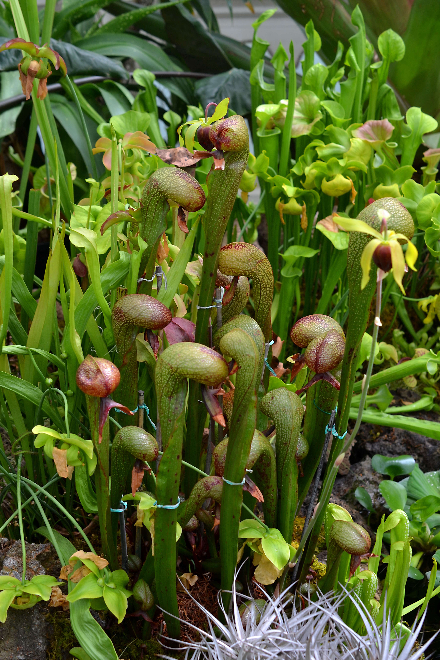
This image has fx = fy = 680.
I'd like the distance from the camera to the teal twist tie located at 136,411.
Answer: 28.4 in
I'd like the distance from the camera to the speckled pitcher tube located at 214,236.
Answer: 25.3 in
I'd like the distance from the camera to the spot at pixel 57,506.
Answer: 33.0 in
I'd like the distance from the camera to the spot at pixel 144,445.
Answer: 24.6 in
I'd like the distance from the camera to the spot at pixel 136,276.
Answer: 27.1 in
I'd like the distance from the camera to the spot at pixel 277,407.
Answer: 26.3 in
